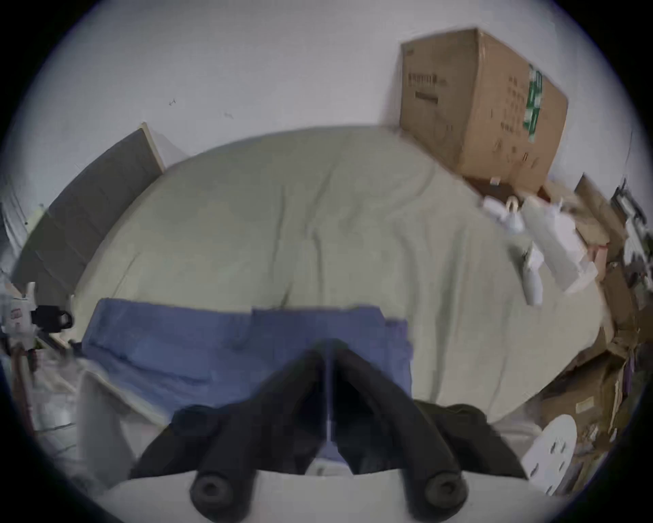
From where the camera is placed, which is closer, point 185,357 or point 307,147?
point 185,357

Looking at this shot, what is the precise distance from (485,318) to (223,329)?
39.5cm

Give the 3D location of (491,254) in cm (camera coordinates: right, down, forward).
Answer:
(32.8, -1.5, 29.3)

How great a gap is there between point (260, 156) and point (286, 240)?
53.5 centimetres

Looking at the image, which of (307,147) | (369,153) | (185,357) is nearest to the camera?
(185,357)

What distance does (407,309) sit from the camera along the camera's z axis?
250 mm

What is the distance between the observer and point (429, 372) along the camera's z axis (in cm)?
19.3

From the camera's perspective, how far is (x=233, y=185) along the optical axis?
0.532m

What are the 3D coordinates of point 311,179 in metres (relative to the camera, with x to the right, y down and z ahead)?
(-0.039, -0.219, 0.487)

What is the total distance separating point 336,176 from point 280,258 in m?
0.295

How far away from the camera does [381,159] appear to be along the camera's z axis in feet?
1.797

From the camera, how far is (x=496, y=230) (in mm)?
331

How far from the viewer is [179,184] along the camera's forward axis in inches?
26.30

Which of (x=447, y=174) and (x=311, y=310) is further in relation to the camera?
(x=447, y=174)

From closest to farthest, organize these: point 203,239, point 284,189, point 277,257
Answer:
1. point 277,257
2. point 203,239
3. point 284,189

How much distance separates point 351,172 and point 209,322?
0.485 m

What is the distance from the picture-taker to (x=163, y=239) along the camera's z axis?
413mm

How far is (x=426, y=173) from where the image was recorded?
48.6 centimetres

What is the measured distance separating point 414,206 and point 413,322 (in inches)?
10.33

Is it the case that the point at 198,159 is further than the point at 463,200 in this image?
Yes

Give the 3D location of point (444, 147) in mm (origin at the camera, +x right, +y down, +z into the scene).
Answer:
(416, -401, 520)

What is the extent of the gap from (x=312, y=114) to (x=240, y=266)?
0.918 m

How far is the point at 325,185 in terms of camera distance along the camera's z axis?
1.514 ft
